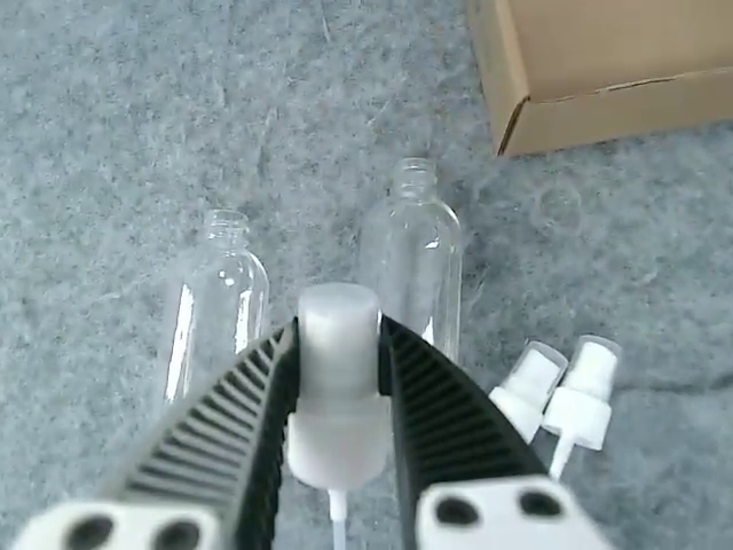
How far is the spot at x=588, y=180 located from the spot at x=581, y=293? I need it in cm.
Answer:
6.4 cm
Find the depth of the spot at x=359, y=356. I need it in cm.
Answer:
12.7 cm
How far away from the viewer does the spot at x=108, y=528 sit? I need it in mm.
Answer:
72 mm
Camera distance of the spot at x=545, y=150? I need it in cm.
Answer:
28.3 cm
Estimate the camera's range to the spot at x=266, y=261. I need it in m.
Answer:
0.300 m
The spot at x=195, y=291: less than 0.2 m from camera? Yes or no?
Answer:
no
